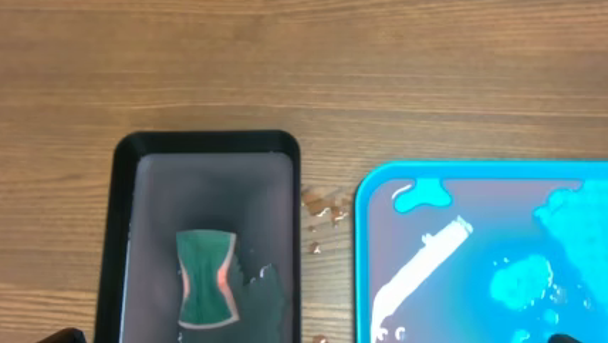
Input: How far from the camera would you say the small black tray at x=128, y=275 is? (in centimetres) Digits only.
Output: 46.4
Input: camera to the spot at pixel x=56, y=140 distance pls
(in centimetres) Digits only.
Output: 51.4
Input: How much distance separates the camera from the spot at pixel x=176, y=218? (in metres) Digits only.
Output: 0.482
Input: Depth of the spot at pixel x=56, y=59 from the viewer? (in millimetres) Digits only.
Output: 547
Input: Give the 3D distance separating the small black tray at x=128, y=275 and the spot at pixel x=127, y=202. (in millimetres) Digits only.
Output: 74
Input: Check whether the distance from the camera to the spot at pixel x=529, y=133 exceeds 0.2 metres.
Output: yep
